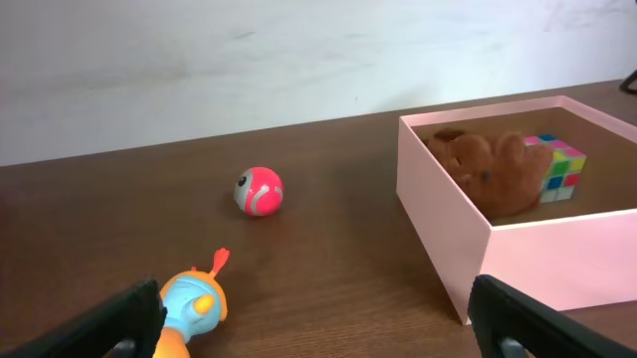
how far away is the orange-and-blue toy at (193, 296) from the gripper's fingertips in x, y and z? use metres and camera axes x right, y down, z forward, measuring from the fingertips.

(-0.097, 0.057, 0.153)

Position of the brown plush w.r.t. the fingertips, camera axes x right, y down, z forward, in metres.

(0.176, -0.045, 0.225)

